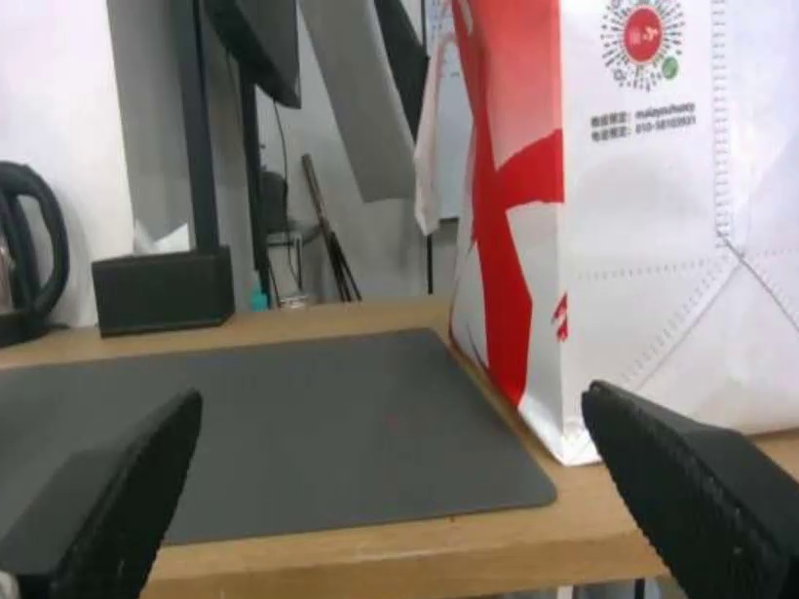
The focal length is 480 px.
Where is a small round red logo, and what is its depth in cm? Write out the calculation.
Pixel: (642, 32)
Edge pixels: (625, 28), (662, 41)
Apparent size = sqrt((662 - 625)**2 + (41 - 28)**2) = 39 px
Real size ~ 2.3 cm
Distance = focal length * real size / apparent size = 480 * 2.3 / 39 = 28.3 cm
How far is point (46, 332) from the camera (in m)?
0.87
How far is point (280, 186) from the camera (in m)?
2.23
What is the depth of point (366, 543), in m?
0.27
